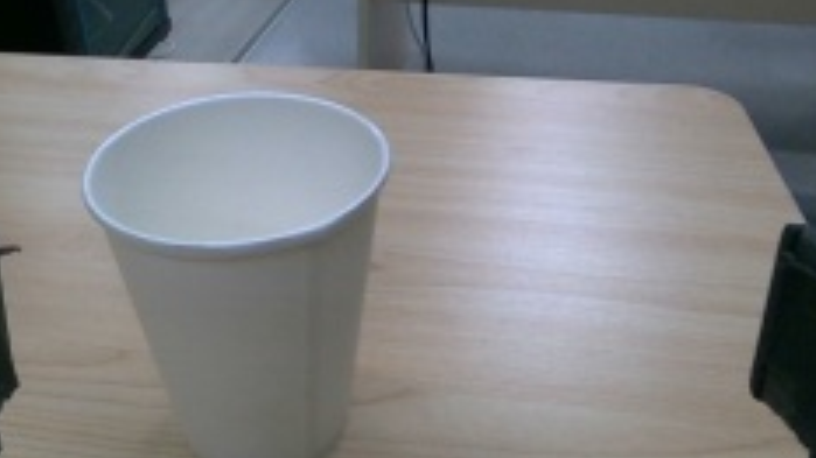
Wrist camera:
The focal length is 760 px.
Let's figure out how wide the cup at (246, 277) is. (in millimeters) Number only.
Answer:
61
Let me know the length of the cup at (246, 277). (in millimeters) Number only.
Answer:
101
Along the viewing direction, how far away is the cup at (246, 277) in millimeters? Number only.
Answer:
167
